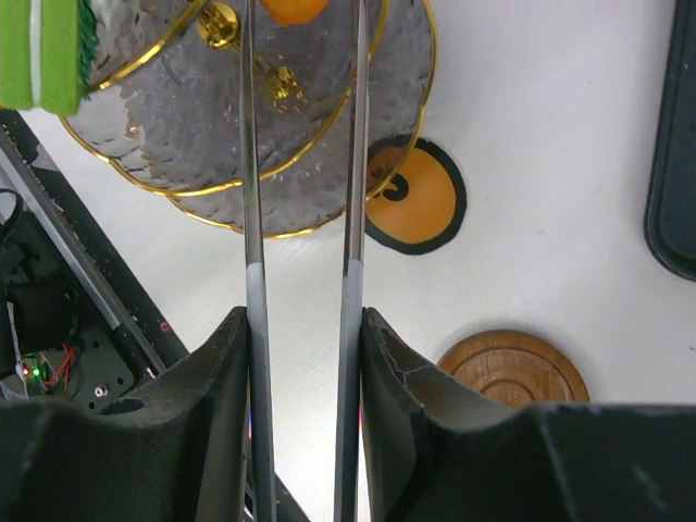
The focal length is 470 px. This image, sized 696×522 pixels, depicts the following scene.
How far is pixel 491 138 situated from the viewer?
0.34m

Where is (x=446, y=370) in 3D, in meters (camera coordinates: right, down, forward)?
(0.071, 0.079, 0.348)

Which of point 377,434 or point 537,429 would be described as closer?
point 537,429

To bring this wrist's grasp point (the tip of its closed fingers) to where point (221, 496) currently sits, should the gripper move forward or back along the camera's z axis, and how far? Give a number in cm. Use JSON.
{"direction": "back", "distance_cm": 6.3}

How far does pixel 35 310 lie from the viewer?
1.190 ft

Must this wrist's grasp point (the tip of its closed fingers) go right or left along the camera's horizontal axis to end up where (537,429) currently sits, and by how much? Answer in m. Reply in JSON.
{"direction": "right", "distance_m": 0.029}

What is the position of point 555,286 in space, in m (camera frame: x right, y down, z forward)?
(0.144, 0.018, 0.340)

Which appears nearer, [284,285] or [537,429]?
[537,429]

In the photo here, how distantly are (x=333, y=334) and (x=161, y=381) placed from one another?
0.952ft

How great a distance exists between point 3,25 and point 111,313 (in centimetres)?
33.6

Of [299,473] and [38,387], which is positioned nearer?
[299,473]

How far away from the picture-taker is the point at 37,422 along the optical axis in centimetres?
3.3

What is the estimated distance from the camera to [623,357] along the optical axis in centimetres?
33.4

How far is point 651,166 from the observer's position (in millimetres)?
317

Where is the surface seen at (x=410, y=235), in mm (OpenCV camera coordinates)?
(46, -19, 357)

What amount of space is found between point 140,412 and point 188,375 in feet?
0.07

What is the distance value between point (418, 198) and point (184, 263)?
0.20m

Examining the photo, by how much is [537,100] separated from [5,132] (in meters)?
0.47

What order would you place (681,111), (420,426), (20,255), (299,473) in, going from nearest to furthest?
1. (420,426)
2. (681,111)
3. (299,473)
4. (20,255)

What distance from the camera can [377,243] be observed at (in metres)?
0.36

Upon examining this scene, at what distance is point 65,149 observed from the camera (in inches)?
16.30

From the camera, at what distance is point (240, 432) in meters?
0.11

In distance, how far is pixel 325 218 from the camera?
33.6cm

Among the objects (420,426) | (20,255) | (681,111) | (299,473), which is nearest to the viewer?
(420,426)

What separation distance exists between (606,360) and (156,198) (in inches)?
14.59

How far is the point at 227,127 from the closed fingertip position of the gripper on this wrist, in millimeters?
103

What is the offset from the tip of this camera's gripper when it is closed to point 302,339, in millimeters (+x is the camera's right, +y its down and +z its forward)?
(-24, 46, 229)
